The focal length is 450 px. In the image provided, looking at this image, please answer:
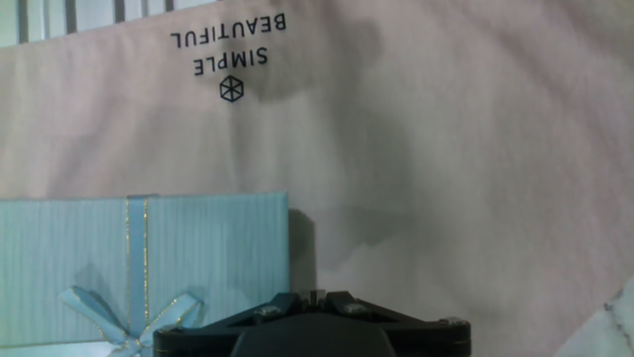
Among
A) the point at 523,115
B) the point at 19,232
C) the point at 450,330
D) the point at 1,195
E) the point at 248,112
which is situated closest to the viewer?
the point at 450,330

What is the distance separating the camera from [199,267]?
23.7cm

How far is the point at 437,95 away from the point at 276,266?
5.93 inches

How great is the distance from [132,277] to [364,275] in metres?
0.140

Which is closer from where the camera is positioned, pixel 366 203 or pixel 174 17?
pixel 366 203

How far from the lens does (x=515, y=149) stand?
283 millimetres

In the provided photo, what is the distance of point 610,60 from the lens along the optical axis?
27.8 cm

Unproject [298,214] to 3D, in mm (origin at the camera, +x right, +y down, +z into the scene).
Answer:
(-14, 27, 301)

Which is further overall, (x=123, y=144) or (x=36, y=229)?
(x=123, y=144)

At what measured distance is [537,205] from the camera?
0.917ft

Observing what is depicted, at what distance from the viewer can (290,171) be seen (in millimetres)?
303

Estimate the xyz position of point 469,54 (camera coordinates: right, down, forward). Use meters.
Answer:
(0.096, -0.078, 0.291)

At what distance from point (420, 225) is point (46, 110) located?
282mm

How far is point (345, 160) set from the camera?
0.298 meters

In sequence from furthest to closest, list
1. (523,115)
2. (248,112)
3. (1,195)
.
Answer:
(1,195) > (248,112) > (523,115)

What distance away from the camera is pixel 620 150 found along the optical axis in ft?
0.900

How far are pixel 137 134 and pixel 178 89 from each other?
0.044 metres

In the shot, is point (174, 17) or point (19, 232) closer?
point (19, 232)

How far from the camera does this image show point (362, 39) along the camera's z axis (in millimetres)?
302

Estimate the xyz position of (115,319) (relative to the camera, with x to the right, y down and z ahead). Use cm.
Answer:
(-10.5, 7.5, 23.2)

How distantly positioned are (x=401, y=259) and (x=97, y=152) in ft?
0.745

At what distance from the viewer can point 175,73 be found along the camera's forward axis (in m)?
0.319

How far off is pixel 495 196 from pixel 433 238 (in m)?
0.047
